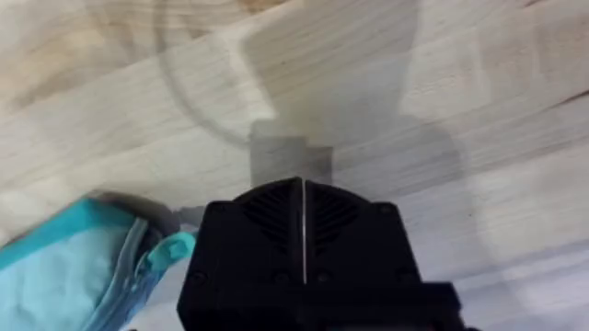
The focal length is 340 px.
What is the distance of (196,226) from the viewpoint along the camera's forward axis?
0.784 ft

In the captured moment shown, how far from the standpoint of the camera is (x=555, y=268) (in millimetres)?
250

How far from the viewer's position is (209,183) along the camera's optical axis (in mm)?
224

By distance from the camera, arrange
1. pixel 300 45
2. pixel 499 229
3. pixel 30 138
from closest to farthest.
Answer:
pixel 300 45
pixel 30 138
pixel 499 229

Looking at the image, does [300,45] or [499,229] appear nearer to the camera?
[300,45]

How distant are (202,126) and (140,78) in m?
0.04

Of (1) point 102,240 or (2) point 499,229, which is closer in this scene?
(1) point 102,240

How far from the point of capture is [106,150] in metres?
0.21

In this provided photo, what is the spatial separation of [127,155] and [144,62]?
0.207 feet

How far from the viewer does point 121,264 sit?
199 millimetres

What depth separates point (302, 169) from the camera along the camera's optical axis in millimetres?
218

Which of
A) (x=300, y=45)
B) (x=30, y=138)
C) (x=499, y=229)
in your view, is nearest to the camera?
(x=300, y=45)

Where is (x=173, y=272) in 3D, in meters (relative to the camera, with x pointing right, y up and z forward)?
(-0.096, -0.086, 0.258)

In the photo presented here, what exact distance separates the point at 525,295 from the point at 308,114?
0.23m

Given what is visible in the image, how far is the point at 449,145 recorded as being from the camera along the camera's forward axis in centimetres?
20.9

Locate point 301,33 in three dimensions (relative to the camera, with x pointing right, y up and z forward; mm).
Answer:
(1, 69, 182)

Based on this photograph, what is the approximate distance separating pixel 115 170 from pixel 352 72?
163 millimetres

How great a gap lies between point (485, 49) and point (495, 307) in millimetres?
205

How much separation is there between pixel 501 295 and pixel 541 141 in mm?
130

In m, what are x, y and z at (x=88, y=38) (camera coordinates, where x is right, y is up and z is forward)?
(-0.115, 0.067, 0.184)

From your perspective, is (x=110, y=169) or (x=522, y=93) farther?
(x=110, y=169)

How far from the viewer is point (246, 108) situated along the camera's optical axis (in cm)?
20.1

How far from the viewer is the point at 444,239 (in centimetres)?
24.0
